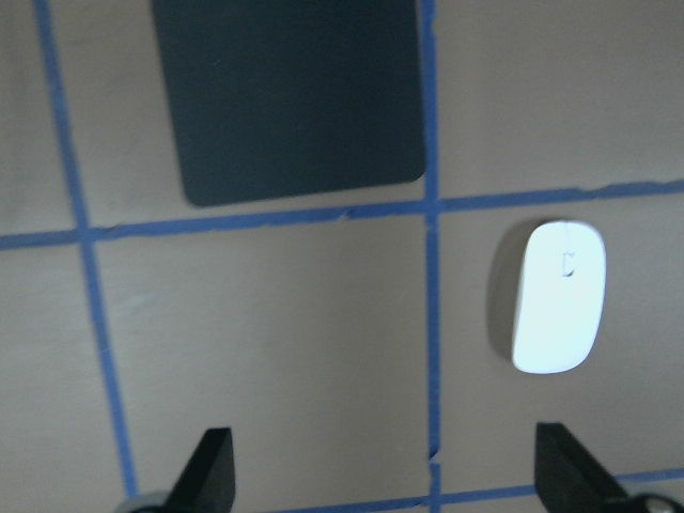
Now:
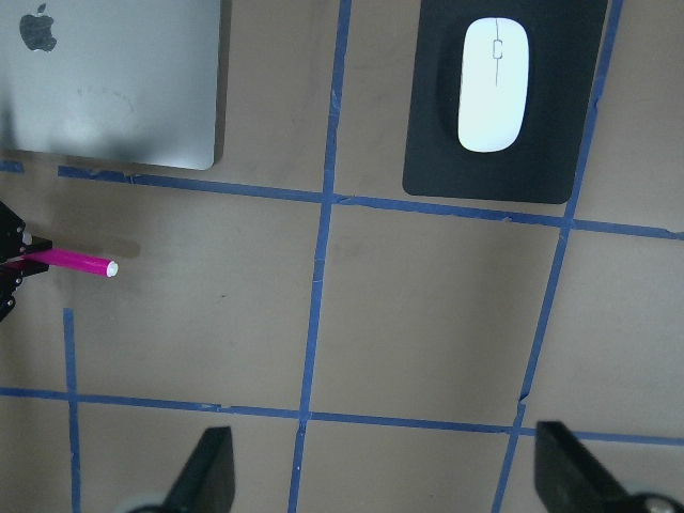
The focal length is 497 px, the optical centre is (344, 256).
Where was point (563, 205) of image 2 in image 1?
[419, 183]
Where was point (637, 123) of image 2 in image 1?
[493, 49]
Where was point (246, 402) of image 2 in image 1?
out of view
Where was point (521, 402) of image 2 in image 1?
[432, 461]
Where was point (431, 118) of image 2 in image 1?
[197, 95]
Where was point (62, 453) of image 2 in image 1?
out of view
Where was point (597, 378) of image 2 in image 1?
[532, 411]
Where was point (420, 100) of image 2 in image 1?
[175, 74]
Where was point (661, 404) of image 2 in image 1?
[629, 429]
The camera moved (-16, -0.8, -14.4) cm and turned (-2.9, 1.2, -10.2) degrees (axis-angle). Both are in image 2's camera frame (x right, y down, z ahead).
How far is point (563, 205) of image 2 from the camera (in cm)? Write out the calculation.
In image 1: (419, 183)
Lens distortion: small
Without the rotation = (419, 183) rotated by (2.9, -1.2, 10.2) degrees = (423, 171)
Disparity in x = 423 - 563 = -140 px
Pixels from centre = 423 - 344 = 79 px
Depth = (focal length * move right - pixels from centre * move ahead) / disparity = (497 * (-16) - 79 * (-14.4)) / (-140) = (-7952 - (-1137.6)) / (-140) = -6814.4 / (-140) = 48.7 cm
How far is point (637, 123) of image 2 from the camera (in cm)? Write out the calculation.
In image 1: (493, 49)
Lens distortion: small
Without the rotation = (493, 49) rotated by (2.9, -1.2, 10.2) degrees = (522, 50)
Disparity in x = 522 - 637 = -115 px
Pixels from centre = 522 - 344 = 178 px
Depth = (focal length * move right - pixels from centre * move ahead) / disparity = (497 * (-16) - 178 * (-14.4)) / (-115) = (-7952 - (-2563.2)) / (-115) = -5388.8 / (-115) = 46.9 cm
